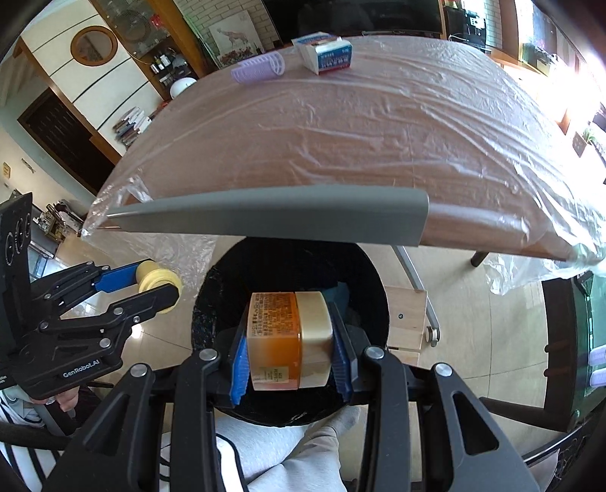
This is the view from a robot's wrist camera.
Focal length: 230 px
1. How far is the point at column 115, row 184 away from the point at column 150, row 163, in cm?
9.2
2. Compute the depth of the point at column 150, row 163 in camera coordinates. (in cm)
25.1
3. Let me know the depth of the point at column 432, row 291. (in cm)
77.7
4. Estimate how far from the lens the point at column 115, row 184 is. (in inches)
10.9
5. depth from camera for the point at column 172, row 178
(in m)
0.203
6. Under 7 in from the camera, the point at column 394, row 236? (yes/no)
Yes.
